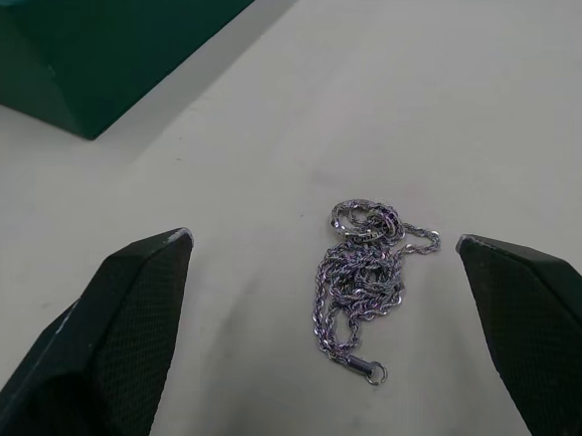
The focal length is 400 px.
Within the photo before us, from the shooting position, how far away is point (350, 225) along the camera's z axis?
0.130 meters

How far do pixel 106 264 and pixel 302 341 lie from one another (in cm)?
5.8

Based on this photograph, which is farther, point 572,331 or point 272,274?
point 272,274

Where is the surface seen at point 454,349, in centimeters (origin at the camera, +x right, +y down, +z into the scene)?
(4.3, 3.5, 10.3)

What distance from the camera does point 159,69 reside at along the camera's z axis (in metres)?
0.183

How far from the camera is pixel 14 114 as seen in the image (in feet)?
0.581

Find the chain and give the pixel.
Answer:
[362, 274]

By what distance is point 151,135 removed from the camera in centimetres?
16.4

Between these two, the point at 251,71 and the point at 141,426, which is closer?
the point at 141,426

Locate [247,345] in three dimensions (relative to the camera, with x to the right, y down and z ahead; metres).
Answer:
(-0.012, 0.035, 0.108)

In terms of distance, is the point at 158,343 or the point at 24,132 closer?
the point at 158,343

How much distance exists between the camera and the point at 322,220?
13.2cm

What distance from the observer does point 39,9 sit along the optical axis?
0.416 feet

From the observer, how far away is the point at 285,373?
103mm

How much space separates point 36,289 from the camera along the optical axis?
121 mm

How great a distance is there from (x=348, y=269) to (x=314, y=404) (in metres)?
0.039

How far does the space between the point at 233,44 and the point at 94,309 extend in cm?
17.5
